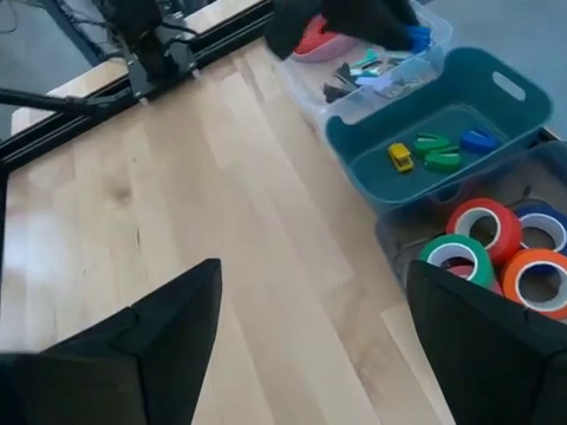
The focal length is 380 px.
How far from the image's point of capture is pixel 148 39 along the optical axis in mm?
642

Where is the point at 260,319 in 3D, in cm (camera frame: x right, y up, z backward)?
(-2.6, -11.9, -42.9)

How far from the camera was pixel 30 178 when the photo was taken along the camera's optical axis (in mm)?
688

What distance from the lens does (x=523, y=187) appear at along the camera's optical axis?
40.1cm

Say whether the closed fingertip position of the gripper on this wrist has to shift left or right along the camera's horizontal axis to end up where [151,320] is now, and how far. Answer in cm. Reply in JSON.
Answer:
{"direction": "left", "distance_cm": 3.4}

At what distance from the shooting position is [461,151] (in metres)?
0.45

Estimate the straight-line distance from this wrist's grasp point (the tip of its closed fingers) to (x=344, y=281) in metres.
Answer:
0.32

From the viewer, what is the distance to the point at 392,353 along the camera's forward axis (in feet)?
1.22

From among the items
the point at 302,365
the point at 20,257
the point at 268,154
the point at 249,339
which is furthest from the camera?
the point at 20,257

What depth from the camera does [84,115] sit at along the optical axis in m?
0.69

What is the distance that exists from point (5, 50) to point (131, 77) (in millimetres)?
2989

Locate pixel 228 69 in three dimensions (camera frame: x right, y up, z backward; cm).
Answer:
(-9.7, 25.4, -67.7)

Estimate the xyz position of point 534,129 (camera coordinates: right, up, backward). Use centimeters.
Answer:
(23.9, 7.9, -36.3)

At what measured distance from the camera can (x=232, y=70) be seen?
0.67 metres

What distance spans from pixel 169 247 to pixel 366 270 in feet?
0.86

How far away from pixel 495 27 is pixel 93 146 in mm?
1710

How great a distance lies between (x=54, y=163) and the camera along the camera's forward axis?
2.260 feet

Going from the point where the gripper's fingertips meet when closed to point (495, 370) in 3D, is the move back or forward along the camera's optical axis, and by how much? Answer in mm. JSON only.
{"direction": "back", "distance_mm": 39}

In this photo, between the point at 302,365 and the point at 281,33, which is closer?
the point at 281,33

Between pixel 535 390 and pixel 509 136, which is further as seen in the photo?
pixel 509 136

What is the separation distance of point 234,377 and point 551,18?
191.1cm

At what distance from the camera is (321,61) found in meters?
0.61

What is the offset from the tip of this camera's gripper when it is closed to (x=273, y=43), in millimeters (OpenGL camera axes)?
(-18, 145, -177)

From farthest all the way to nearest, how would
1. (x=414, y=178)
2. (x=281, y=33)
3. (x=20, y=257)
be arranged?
(x=20, y=257), (x=414, y=178), (x=281, y=33)

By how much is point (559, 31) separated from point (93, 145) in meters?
1.78

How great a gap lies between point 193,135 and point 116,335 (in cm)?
58.5
